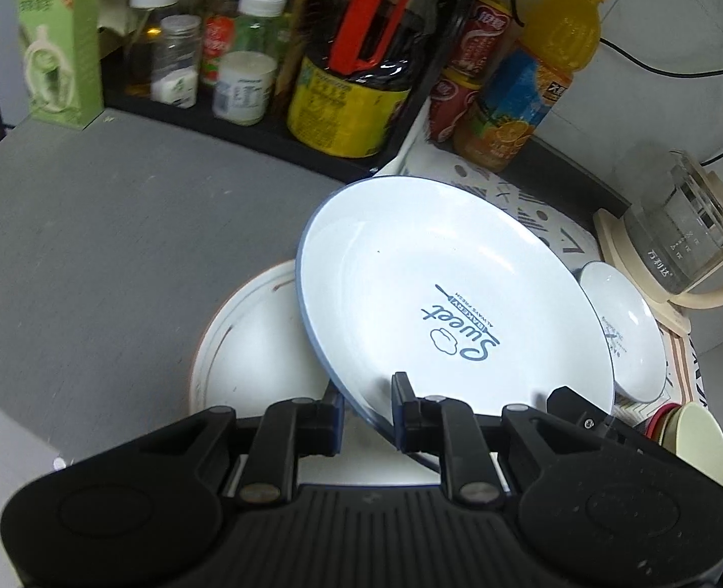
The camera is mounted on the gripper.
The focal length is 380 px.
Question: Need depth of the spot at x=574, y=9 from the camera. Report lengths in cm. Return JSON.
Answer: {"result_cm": 24.7}

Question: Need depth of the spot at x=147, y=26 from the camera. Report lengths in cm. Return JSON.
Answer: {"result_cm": 23.8}

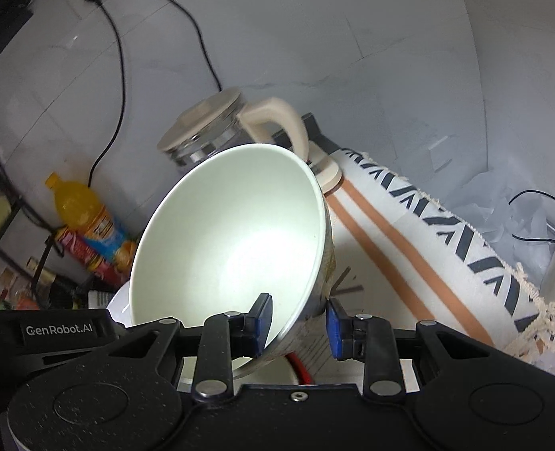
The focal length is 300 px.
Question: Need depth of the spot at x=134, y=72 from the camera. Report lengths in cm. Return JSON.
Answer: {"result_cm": 42.1}

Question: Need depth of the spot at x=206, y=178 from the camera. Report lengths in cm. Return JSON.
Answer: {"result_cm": 19.3}

